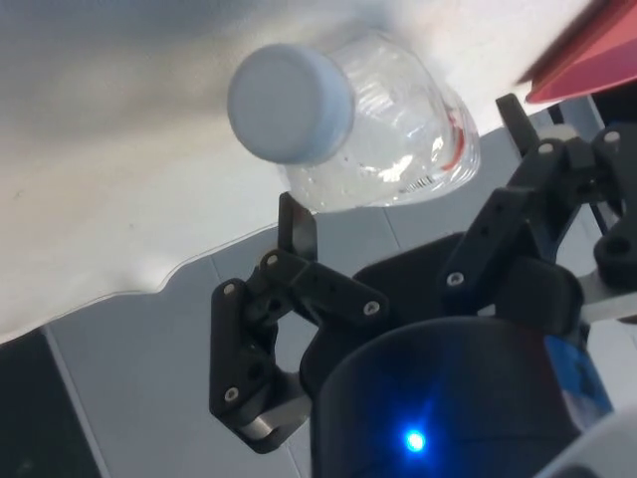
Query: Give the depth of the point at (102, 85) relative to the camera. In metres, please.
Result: Roughly 0.180 metres from the viewpoint.
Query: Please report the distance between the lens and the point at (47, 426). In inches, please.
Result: About 45.4 inches from the camera.
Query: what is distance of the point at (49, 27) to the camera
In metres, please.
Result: Roughly 0.141 metres.
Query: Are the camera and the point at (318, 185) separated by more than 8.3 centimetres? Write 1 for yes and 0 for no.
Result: 1
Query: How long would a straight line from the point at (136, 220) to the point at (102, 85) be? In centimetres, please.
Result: 20.9 centimetres
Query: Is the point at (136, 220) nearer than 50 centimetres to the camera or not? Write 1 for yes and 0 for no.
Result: 1
